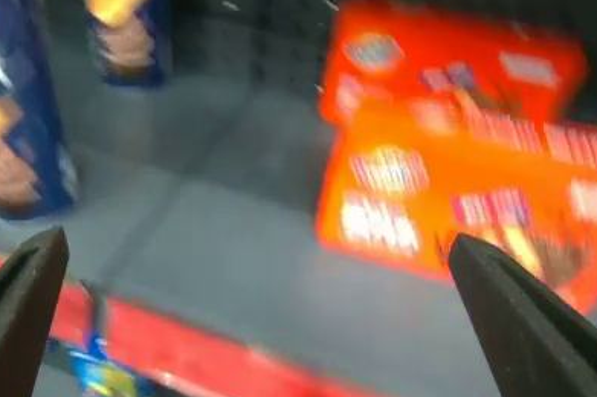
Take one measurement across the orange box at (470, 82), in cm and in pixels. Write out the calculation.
Actual span ≈ 17.4 cm
Opposite edges: (328, 54), (566, 102)
Span in pixels = √((566 - 328)² + (102 - 54)²) = 243 px
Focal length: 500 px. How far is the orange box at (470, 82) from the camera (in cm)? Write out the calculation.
Distance = focal length · actual span / span in pixels = 500 · 17.4 / 243 = 35.8 cm
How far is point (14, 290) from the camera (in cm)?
9.6
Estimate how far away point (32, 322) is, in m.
0.100
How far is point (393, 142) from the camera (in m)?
0.271
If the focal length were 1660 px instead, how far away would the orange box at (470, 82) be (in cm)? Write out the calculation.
Distance = focal length · actual span / span in pixels = 1660 · 17.4 / 243 = 118.9 cm
